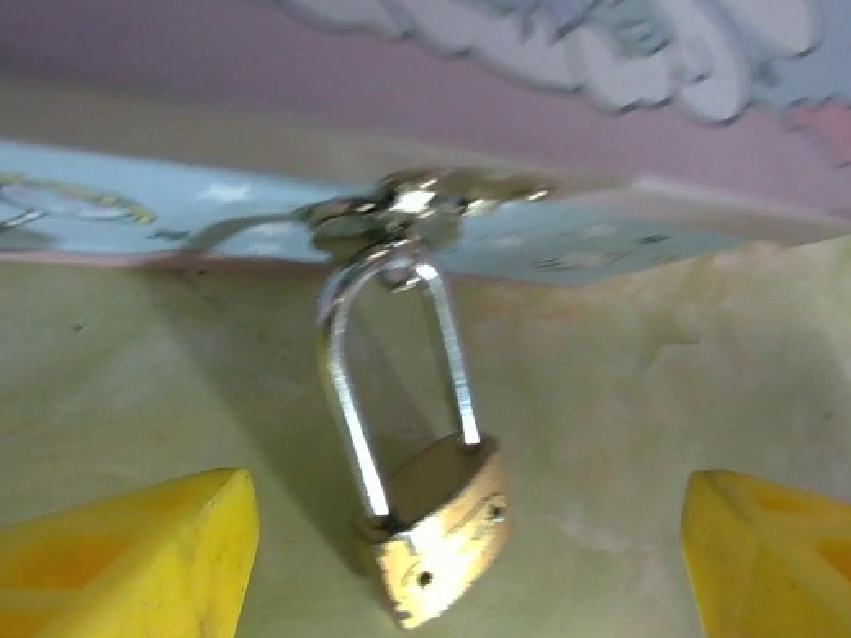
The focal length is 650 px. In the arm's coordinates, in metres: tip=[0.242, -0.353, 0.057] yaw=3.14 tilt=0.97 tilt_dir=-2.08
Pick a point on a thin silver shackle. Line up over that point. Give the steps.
Thin silver shackle: at (390, 257)
Going straight down, the gripper lands at: (382, 459)
Offset right in the picture: about -0.017 m
Offset up in the picture: about 0.028 m
Picture right, in the arm's axes = (cos(yaw), sin(yaw)) = (cos(3.14), sin(3.14)) = (-1.000, 0.002)
Picture up, in the arm's axes = (-sin(yaw), cos(yaw)) = (-0.002, -1.000)
Move = offset right * picture right + offset up * picture up = -0.017 * (-1.000, 0.002) + 0.028 * (-0.002, -1.000) = (0.017, -0.028) m
Goal = tip + move = (0.242, -0.353) + (0.017, -0.028) = (0.259, -0.381) m
Length of the move = sqrt(0.017^2 + (-0.028)^2) = 0.033 m
Already lined up (within 0.02 m)? 0.033 >= 0.02, so no
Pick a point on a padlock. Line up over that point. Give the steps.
Padlock: at (434, 530)
Going straight down, the gripper lands at: (382, 459)
Offset right in the picture: about 0.006 m
Offset up in the picture: about -0.011 m
Picture right, in the arm's axes = (cos(yaw), sin(yaw)) = (cos(3.14), sin(3.14)) = (-1.000, 0.002)
Picture up, in the arm's axes = (-sin(yaw), cos(yaw)) = (-0.002, -1.000)
Move = offset right * picture right + offset up * picture up = 0.006 * (-1.000, 0.002) + (-0.011) * (-0.002, -1.000) = (-0.006, 0.011) m
Goal = tip + move = (0.242, -0.353) + (-0.006, 0.011) = (0.236, -0.342) m
Length of the move = sqrt((-0.006)^2 + 0.011^2) = 0.013 m
Already lined up (within 0.02 m)? 0.013 < 0.02, so yes
